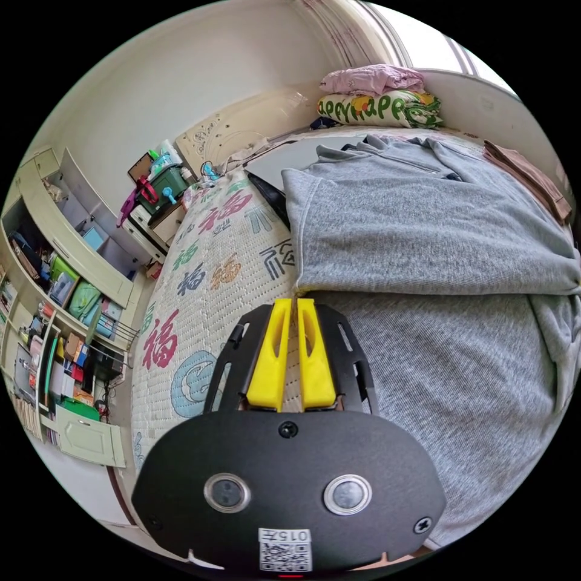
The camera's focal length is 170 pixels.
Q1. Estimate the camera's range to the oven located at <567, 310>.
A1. The camera can't see the oven from here.

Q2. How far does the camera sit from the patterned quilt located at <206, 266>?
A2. I'd say 14.1 inches.

